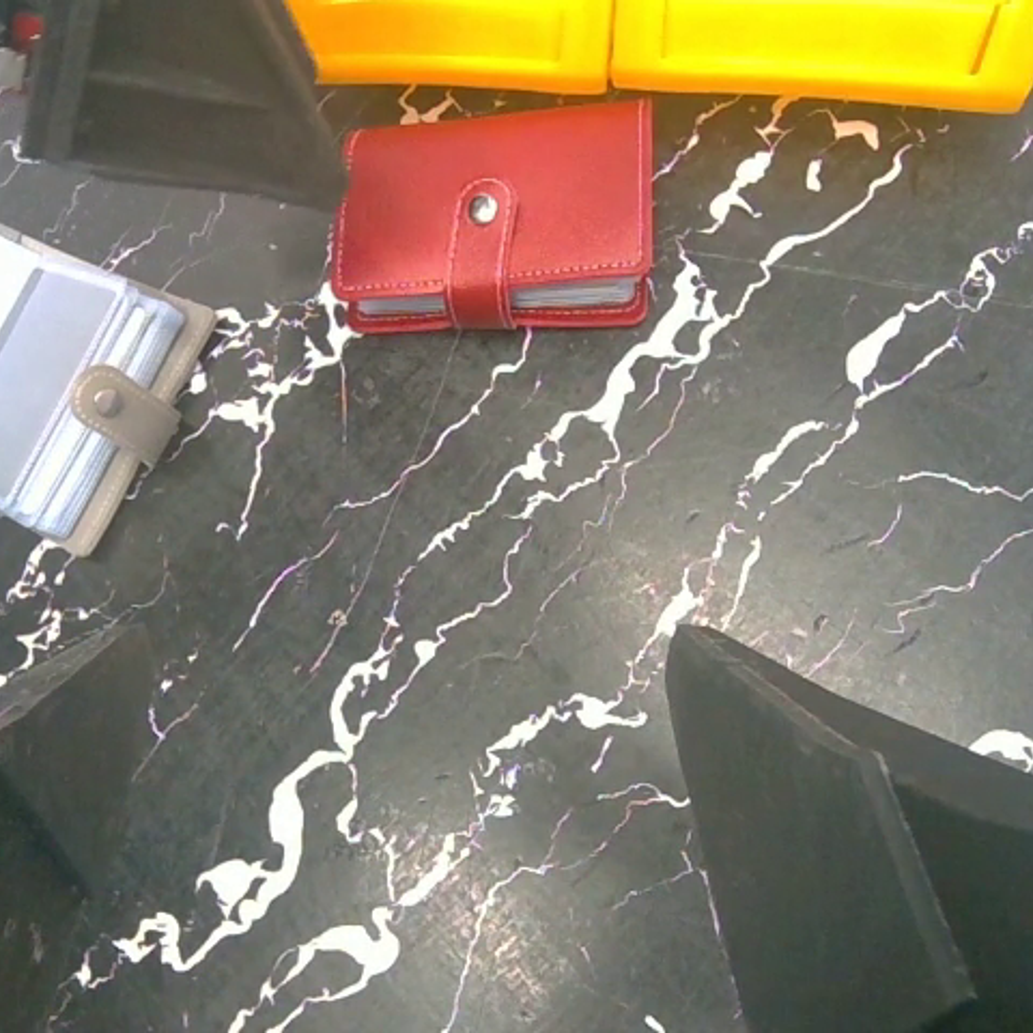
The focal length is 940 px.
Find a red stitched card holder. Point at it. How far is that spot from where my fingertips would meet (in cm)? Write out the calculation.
Where the fingertips would meet: at (407, 646), depth ≈ 14.9 cm
Red stitched card holder: at (496, 205), depth ≈ 29.6 cm
Ahead = object depth - fingertip depth = 29.6 - 14.9 = 14.7 cm
Right of the fingertips ≈ 2.6 cm
Down from the fingertips ≈ -12.1 cm
Distance = √(ahead² + right² + down²) = √(14.7² + 2.6² + (-12.1)²) = 19.2 cm
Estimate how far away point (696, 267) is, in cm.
30.8
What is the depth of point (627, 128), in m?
0.293
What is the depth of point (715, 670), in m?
0.125
